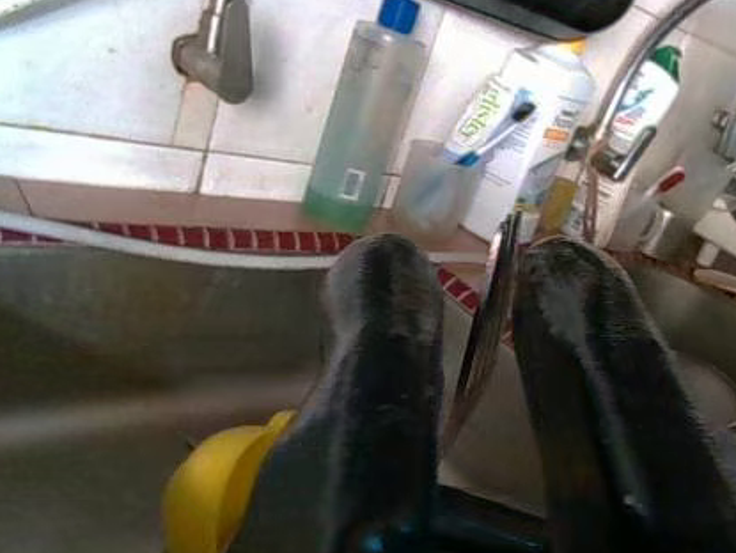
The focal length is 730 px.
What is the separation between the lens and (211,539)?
411mm

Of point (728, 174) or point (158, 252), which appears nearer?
point (158, 252)

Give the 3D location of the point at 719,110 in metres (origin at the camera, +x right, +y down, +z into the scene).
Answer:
(0.455, -0.215, 0.881)

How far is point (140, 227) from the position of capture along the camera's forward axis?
502 millimetres

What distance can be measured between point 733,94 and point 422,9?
1.659 feet

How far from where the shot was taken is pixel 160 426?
533 millimetres

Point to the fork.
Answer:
[492,303]

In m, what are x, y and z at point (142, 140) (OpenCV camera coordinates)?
(-0.167, -0.101, 0.546)

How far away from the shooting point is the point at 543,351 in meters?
0.08

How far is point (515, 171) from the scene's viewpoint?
682 millimetres

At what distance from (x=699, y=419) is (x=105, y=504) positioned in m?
0.46

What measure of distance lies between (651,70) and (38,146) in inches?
23.10

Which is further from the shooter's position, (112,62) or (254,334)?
(254,334)

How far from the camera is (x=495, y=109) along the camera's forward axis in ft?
2.11

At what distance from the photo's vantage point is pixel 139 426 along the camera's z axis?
1.722 ft

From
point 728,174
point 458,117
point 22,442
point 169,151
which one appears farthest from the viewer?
point 728,174

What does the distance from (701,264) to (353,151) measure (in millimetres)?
528

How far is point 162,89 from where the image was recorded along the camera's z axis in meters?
0.53
